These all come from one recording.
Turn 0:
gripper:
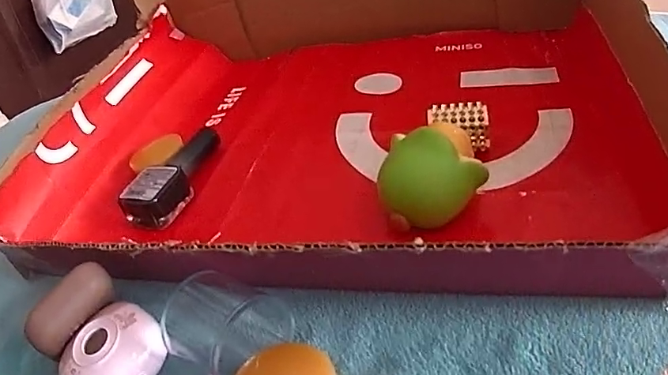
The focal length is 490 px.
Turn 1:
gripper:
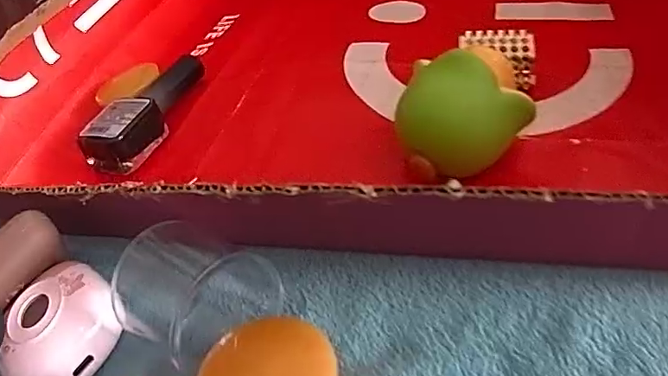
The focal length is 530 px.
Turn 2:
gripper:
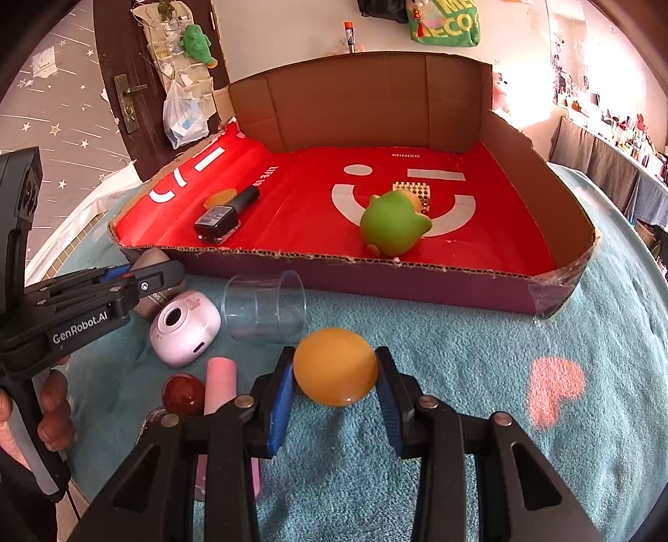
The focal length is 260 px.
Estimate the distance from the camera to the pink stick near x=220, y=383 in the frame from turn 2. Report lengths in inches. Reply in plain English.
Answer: Depth: 4.5in.
